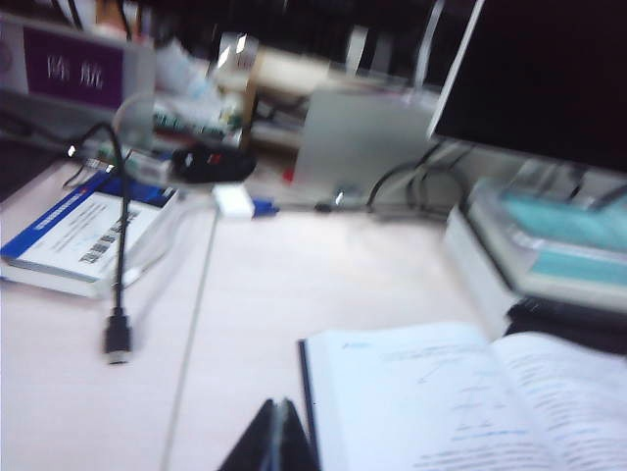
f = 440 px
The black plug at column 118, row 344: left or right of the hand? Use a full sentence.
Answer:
For alignment with the black plug at column 118, row 344, the direction of travel is left.
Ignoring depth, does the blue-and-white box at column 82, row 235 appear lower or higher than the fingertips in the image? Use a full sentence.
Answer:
The blue-and-white box at column 82, row 235 is higher in the image.
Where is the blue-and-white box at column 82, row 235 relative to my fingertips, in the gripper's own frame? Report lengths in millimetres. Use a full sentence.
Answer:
Move 227 millimetres to the left, 132 millimetres down and 316 millimetres forward.
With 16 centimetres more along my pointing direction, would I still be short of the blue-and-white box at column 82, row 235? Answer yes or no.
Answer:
Yes.
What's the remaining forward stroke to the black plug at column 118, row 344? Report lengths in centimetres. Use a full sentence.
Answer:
The forward offset of the black plug at column 118, row 344 from the gripper's fingertips along the tool axis is 20.5 centimetres.
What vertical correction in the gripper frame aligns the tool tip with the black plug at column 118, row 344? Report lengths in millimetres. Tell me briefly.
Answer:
You'd move 170 millimetres down.
